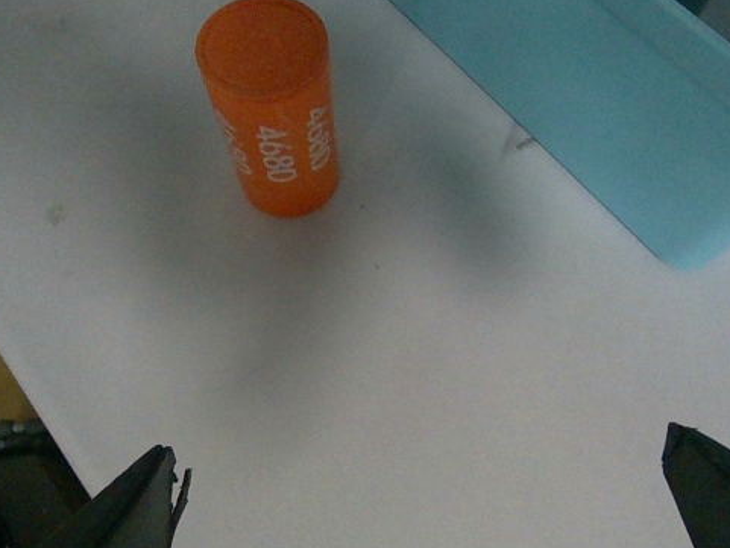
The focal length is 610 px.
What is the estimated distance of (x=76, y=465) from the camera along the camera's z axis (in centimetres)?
22.9

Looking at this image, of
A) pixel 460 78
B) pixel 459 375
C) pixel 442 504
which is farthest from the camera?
pixel 460 78

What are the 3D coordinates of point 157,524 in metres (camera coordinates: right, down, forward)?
(-0.032, 0.038, 0.089)

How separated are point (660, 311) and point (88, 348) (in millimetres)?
241

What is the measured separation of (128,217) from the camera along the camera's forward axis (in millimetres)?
273

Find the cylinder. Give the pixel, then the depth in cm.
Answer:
(272, 103), 20.5 cm

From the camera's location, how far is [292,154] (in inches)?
9.08

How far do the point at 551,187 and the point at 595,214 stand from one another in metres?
0.023

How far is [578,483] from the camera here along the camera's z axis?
0.228 m

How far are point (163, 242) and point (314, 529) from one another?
0.458 ft

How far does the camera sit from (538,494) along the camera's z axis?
227 mm

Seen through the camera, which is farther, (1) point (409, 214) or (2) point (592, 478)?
(1) point (409, 214)

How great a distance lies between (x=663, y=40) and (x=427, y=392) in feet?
0.478

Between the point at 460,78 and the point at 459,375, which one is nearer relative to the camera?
the point at 459,375

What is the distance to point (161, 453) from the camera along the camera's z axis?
0.093 meters

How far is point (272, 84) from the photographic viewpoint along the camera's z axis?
0.668 feet

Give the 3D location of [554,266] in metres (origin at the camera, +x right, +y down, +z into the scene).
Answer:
(0.082, -0.003, 0.266)

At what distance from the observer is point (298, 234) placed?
0.272m
